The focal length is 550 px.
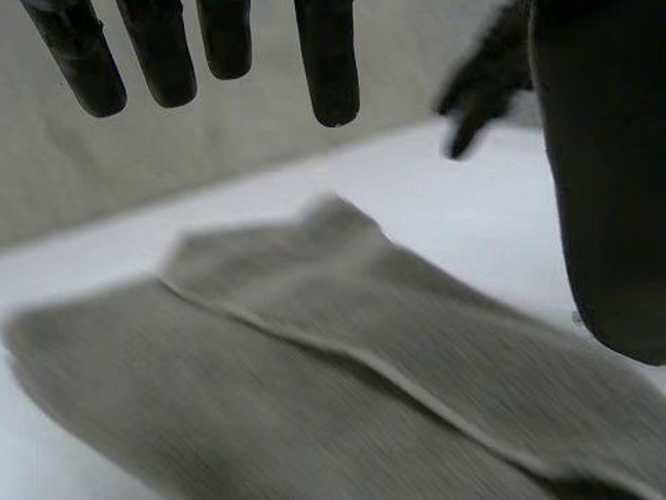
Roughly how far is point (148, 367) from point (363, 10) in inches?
26.83

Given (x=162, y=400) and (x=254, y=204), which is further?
(x=254, y=204)

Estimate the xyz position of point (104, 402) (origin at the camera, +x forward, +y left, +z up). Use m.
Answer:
(0.311, 0.131, -0.088)

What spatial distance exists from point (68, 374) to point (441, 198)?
40.9 cm

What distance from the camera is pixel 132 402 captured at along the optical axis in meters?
0.31

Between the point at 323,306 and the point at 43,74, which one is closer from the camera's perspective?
the point at 323,306

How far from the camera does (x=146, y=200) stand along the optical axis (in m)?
0.71

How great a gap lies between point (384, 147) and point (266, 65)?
8.56 inches

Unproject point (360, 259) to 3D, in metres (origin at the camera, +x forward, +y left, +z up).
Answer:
(0.425, -0.021, -0.008)

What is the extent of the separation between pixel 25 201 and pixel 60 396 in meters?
0.38

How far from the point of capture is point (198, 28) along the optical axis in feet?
2.23

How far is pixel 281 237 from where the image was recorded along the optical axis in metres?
0.47

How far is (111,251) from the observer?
590 millimetres

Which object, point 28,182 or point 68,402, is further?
point 28,182

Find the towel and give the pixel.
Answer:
[370,418]

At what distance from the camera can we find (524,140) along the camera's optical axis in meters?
0.78

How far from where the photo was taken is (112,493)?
11.00 inches

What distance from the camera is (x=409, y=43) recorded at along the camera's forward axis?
89.7 cm
